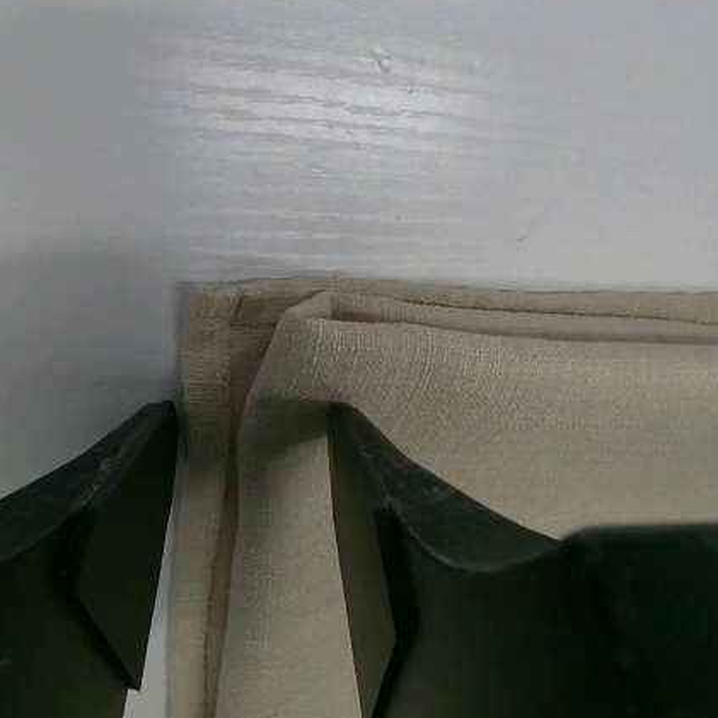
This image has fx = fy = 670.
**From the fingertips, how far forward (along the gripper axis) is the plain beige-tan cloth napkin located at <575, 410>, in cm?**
1.4 centimeters.

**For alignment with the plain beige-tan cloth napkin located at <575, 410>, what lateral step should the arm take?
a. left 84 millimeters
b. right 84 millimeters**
b

